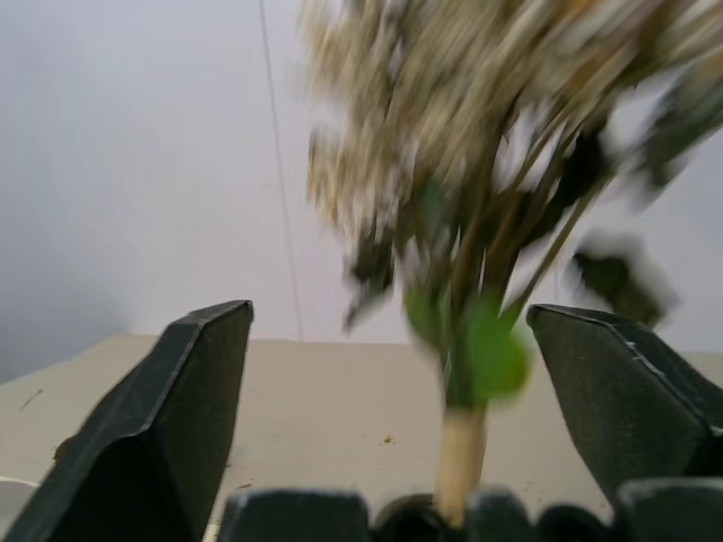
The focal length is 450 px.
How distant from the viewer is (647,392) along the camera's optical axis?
0.066 metres

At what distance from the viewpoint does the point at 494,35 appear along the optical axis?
98mm

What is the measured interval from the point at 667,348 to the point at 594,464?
0.081 ft

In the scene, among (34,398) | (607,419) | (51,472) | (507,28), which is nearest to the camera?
(51,472)

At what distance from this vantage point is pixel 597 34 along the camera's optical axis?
9.4 centimetres

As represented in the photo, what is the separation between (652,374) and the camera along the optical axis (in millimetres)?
66

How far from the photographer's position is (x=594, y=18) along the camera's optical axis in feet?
0.307

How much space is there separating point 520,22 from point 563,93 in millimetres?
18

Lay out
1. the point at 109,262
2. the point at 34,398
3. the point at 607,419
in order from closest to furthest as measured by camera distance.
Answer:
the point at 607,419, the point at 34,398, the point at 109,262

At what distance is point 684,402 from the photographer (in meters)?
0.061

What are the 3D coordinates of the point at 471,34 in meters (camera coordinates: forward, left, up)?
(0.100, -0.026, 0.053)

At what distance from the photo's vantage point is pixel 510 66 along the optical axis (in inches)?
3.90

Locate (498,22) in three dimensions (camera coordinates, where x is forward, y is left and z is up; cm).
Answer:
(9.8, -3.1, 5.5)

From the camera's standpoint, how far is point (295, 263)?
72.5cm

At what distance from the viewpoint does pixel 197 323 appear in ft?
0.252

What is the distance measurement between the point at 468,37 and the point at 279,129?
24.32 inches

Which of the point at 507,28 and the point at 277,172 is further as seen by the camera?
the point at 277,172

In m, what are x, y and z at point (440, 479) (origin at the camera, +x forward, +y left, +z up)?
(0.125, -0.023, -0.059)

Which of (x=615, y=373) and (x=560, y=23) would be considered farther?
(x=560, y=23)

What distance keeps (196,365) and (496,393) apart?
0.277 feet

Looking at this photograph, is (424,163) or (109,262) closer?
(424,163)

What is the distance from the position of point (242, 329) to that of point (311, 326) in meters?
0.644

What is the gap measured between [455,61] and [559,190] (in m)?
0.047
